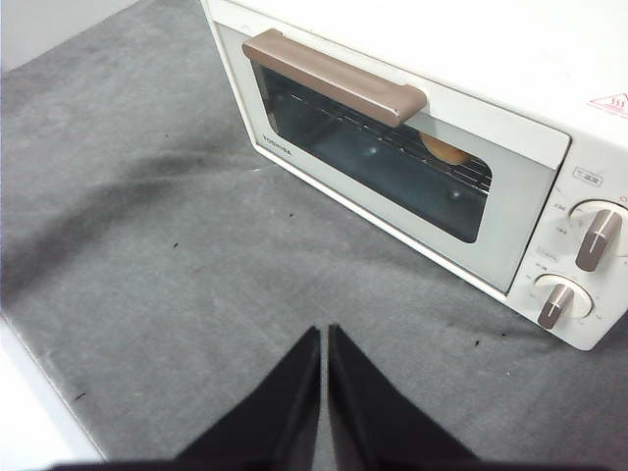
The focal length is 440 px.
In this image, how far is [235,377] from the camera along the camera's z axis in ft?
1.213

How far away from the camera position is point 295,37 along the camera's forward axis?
315 millimetres

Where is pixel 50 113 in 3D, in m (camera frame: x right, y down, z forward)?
(-0.386, -0.172, 0.632)

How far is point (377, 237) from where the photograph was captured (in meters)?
0.434

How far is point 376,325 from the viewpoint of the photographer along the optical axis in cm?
38.1

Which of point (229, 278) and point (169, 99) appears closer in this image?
point (229, 278)

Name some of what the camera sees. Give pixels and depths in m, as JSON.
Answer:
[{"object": "handle", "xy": [334, 78], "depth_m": 0.279}]

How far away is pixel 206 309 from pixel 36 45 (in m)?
0.618

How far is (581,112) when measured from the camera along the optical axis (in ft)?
0.690

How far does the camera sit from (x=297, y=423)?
8.3cm

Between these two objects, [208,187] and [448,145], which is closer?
[448,145]

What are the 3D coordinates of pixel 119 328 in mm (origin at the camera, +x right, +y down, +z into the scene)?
(-188, 87, 412)

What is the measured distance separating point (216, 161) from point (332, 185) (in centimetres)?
16.6

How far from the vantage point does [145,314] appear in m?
0.416

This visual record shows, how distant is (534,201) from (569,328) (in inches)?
4.32

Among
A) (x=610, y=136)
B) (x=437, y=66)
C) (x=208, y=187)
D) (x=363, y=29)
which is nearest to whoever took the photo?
(x=610, y=136)

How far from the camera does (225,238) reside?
1.501 feet

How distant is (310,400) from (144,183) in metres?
0.480
